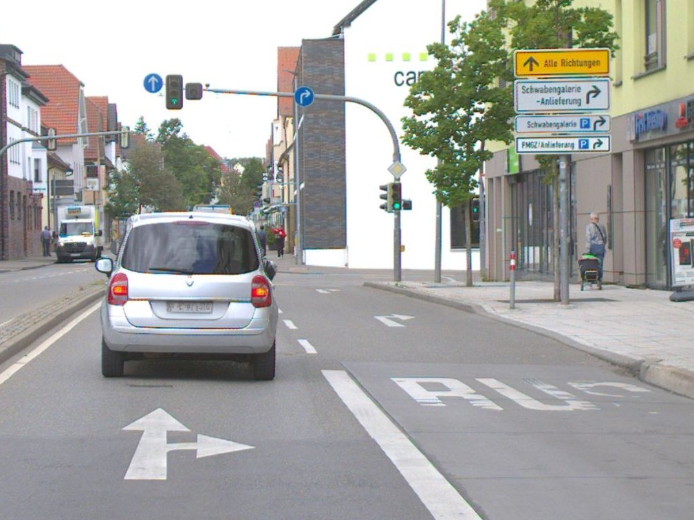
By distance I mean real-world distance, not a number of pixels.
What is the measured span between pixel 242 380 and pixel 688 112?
22.8m

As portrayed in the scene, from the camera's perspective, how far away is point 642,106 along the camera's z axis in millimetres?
48728

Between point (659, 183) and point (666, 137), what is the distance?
6.26 feet

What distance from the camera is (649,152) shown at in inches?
1897

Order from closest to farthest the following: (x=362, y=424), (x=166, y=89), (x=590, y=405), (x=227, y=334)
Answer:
1. (x=362, y=424)
2. (x=590, y=405)
3. (x=227, y=334)
4. (x=166, y=89)

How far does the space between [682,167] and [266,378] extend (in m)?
24.3

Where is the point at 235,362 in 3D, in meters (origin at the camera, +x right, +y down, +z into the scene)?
(-1.05, 0.96, 22.07)

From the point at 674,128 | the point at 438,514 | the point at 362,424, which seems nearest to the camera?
the point at 438,514

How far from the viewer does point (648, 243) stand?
48235 mm

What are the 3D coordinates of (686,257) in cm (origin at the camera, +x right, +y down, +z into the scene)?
(644, -5, 4501)

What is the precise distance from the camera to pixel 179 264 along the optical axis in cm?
2134

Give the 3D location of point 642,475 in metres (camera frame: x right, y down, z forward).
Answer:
(1.78, 1.29, 14.26)

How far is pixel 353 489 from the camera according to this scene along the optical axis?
1352 centimetres

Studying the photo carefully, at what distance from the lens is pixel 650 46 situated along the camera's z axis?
157 feet

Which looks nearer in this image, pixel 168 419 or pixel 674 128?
pixel 168 419

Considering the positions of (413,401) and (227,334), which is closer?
(413,401)

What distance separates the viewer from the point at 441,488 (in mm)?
13509

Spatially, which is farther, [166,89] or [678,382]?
[166,89]

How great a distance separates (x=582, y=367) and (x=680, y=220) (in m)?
22.5

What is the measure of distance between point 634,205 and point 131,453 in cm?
3582

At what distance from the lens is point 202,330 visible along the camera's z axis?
21225 millimetres

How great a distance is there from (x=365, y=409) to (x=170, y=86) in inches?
1992

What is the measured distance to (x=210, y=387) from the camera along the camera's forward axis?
2117 cm
